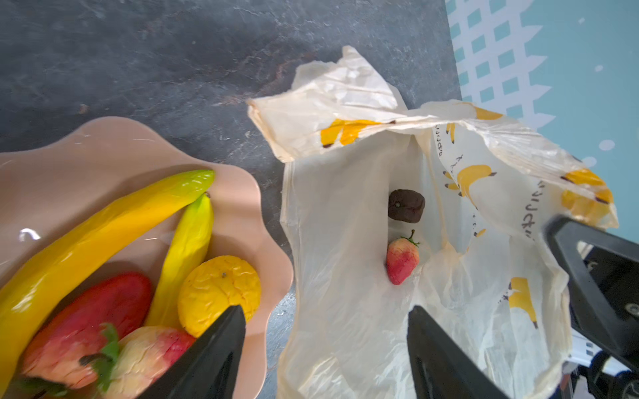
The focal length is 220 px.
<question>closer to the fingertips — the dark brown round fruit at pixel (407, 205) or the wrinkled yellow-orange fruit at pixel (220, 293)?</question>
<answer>wrinkled yellow-orange fruit</answer>
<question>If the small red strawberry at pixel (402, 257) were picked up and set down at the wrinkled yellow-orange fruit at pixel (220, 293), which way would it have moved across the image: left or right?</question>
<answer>left</answer>
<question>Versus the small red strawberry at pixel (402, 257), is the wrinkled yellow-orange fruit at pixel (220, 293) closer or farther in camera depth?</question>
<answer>closer</answer>
